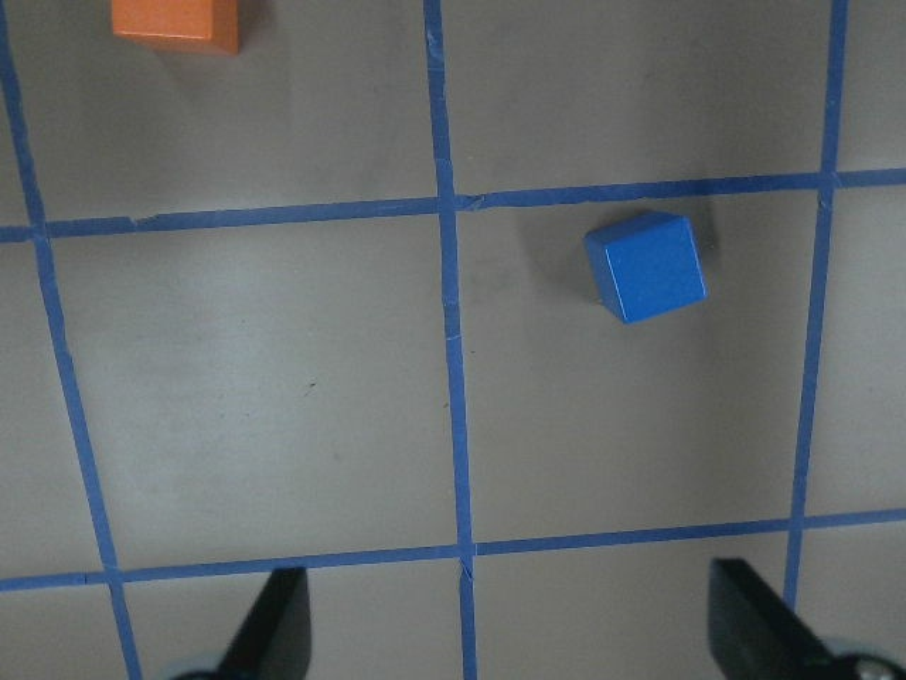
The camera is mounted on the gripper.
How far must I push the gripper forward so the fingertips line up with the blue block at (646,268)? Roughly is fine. 21 centimeters from the fingertips.
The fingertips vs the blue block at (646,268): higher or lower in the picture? The fingertips are lower in the picture.
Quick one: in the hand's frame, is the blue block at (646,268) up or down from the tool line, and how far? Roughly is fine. Go 7 centimeters up.
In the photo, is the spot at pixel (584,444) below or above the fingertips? The spot at pixel (584,444) appears above the fingertips in the photo.
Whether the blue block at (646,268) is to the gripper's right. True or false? true
